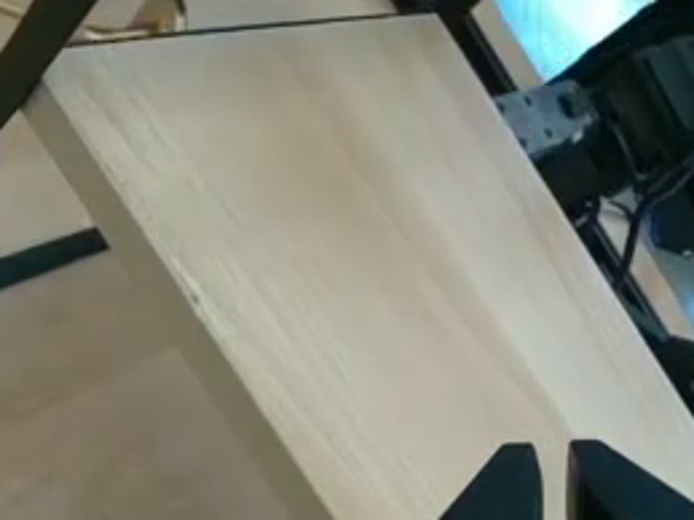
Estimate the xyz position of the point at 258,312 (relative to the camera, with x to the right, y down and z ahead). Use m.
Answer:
(-0.020, 0.013, 0.211)

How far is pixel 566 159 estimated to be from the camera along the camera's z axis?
650 millimetres

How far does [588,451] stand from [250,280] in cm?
13.0

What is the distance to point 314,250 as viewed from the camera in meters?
0.236

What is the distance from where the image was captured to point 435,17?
1.178ft

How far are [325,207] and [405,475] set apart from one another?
7.8cm

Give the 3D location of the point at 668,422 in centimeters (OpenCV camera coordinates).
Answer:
(12.8, 6.4, 32.9)

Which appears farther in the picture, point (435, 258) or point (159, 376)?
point (159, 376)

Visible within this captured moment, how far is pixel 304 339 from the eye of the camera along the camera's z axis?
0.217m

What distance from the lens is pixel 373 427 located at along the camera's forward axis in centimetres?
21.7

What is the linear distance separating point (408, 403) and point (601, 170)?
45.3cm

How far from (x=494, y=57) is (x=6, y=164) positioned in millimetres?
441

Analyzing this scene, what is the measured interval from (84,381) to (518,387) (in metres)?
0.172

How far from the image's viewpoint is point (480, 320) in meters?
0.274

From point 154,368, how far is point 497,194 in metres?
0.160

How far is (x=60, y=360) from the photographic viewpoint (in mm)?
345

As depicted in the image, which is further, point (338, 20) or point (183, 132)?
point (338, 20)

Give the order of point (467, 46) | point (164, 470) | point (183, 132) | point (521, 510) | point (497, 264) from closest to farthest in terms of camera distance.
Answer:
point (521, 510)
point (183, 132)
point (497, 264)
point (164, 470)
point (467, 46)

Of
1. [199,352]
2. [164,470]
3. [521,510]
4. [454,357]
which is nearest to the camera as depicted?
[521,510]

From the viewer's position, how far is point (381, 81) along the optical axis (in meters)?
0.303

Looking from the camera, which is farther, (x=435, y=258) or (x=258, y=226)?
(x=435, y=258)

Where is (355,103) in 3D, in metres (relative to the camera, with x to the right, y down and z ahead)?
(0.004, -0.050, 0.284)

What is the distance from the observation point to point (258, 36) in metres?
0.267
